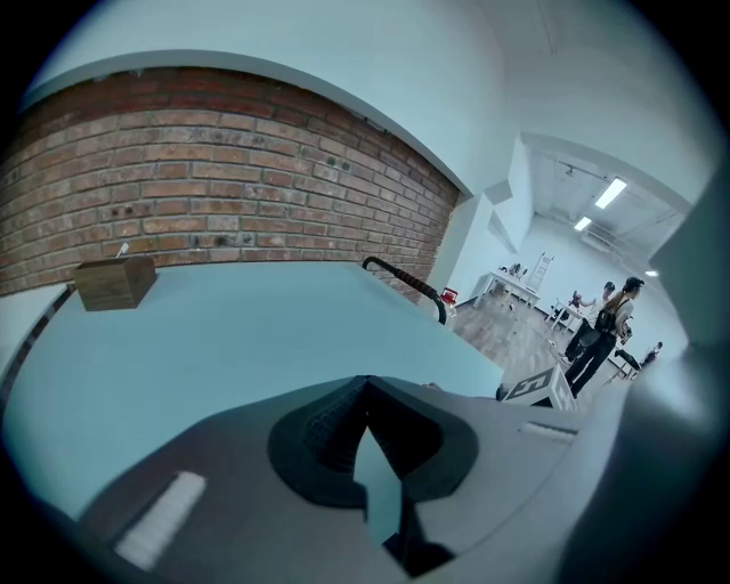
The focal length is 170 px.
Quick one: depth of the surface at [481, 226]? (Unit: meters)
Around 1.306 m

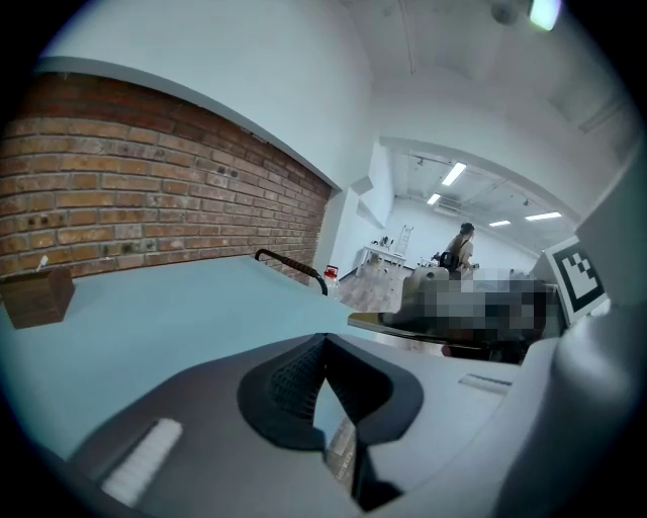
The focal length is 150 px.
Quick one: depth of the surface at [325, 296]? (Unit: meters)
Around 0.636 m

